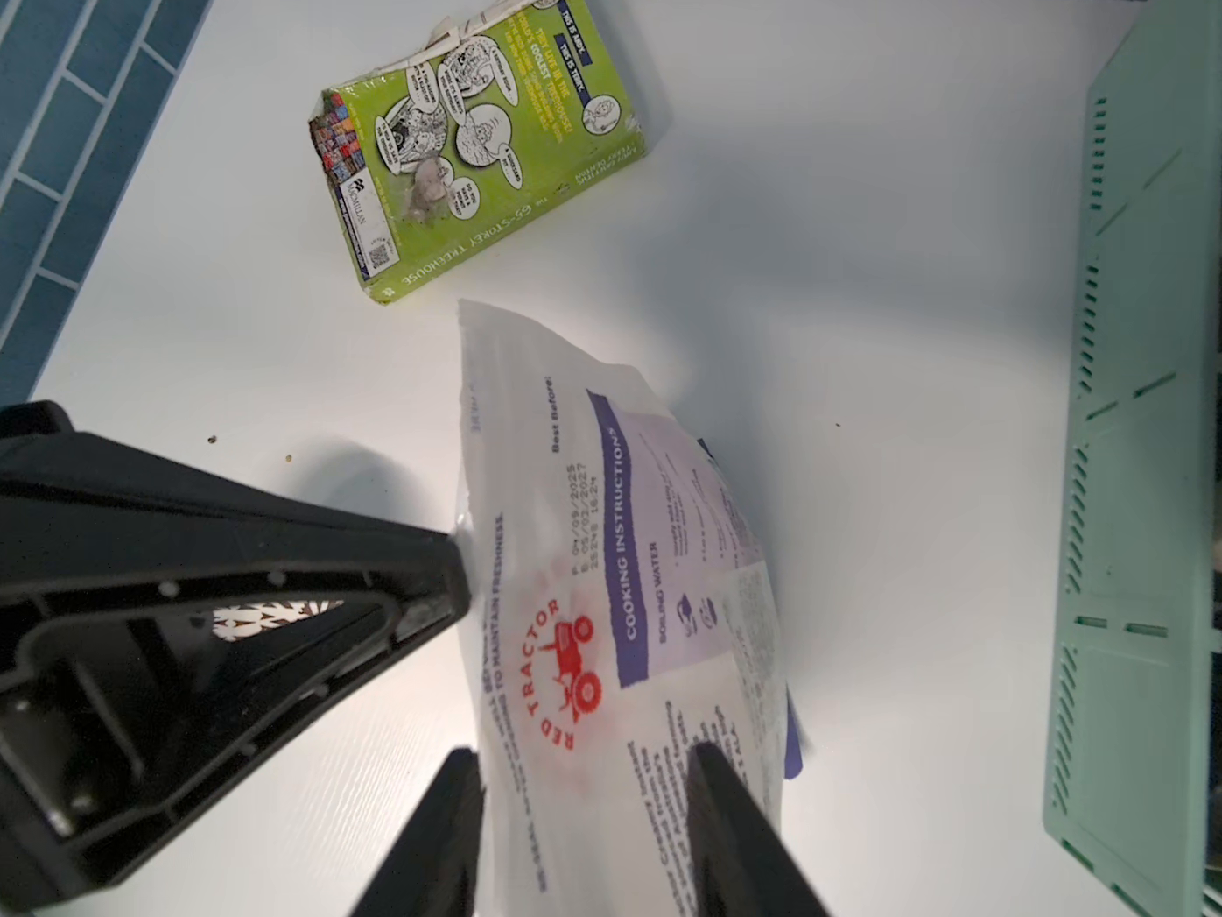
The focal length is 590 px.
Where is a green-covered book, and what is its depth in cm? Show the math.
Location: (475, 133)
Endpoints: (338, 208), (606, 50)
Apparent span = sqrt((606 - 338)^2 + (208 - 50)^2) = 311 px
Real span ≈ 19.0 cm
Depth = focal length * real span / apparent span = 590 * 19.0 / 311 = 36.0 cm
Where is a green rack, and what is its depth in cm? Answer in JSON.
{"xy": [1164, 122], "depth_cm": 23.3}
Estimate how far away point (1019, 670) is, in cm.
25.9
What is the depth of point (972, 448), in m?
0.282
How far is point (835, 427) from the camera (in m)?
0.301
